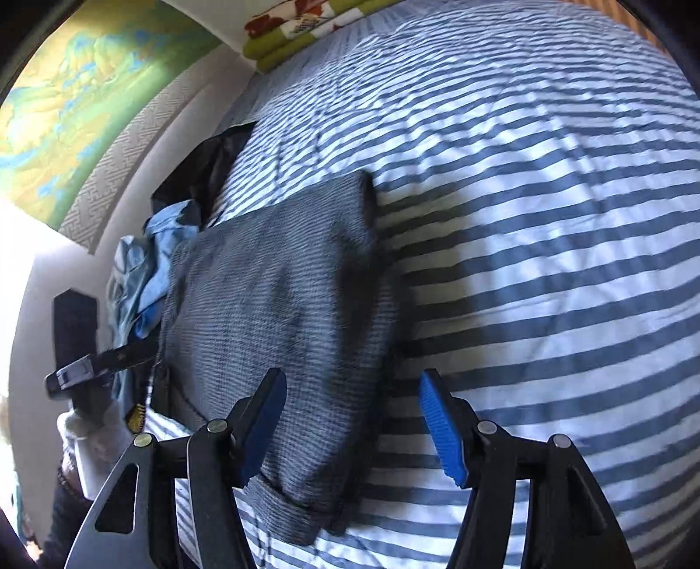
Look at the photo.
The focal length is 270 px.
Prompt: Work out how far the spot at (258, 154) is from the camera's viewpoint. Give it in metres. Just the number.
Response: 0.398

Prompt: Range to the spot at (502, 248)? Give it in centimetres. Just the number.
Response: 13.3

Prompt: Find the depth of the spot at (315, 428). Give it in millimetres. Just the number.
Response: 126

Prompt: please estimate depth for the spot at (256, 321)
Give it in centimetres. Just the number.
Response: 17.3

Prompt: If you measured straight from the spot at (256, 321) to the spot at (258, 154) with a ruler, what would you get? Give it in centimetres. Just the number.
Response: 35.9

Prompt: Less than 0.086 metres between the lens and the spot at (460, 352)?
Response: No.

